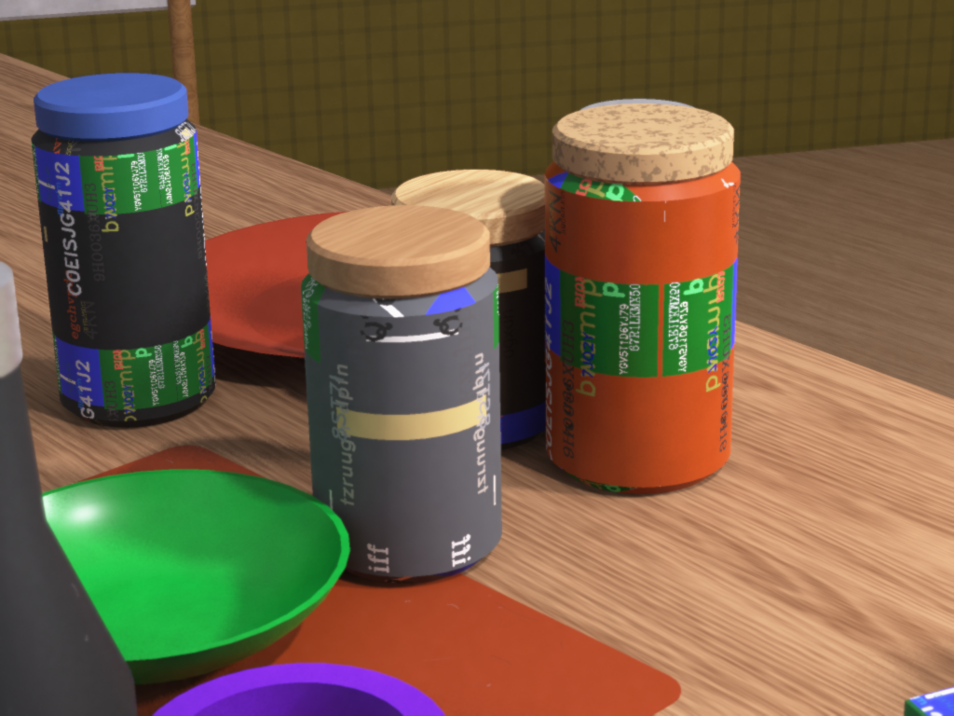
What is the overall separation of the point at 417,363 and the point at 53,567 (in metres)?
0.313

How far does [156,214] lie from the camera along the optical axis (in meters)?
0.828

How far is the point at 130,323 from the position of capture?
0.840 meters

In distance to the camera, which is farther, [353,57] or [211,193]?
[353,57]

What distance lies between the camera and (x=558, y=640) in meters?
0.680

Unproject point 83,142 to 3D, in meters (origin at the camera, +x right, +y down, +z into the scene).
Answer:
(-0.169, -0.093, 0.814)

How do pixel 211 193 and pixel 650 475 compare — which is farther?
pixel 211 193

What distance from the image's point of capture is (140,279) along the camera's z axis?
0.834m

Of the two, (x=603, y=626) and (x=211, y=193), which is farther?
(x=211, y=193)

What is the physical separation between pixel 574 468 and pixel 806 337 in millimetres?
2385

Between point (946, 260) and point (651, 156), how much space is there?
2844 mm

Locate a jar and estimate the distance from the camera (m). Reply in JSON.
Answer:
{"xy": [124, 248], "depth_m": 0.827}

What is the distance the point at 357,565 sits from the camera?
2.356 ft

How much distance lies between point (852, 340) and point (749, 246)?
1.640ft

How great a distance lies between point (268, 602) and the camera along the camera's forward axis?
0.699 metres

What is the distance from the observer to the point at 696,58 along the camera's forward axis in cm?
401.3

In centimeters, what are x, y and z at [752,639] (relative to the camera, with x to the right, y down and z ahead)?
(9.9, 10.1, 68.0)

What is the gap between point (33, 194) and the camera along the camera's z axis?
3.966 ft
